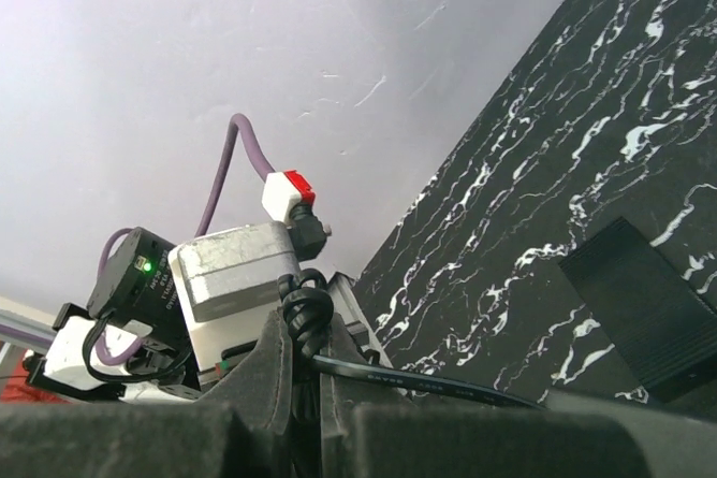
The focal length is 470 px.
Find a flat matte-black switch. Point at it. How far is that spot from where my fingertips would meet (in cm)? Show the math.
Where the fingertips would meet: at (309, 322), depth ≈ 14.9 cm
Flat matte-black switch: at (654, 307), depth ≈ 34.3 cm
Ahead = object depth − fingertip depth = 34.3 − 14.9 = 19.4 cm
Right of the fingertips ≈ 25.4 cm
Down from the fingertips ≈ 1.4 cm
Total distance = √(ahead² + right² + down²) = √(19.4² + 25.4² + 1.4²) = 32.0 cm
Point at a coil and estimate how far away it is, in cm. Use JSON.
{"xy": [305, 307], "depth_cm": 12.2}
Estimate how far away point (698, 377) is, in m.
0.315
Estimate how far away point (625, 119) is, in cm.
46.4
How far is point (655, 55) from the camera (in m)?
0.468
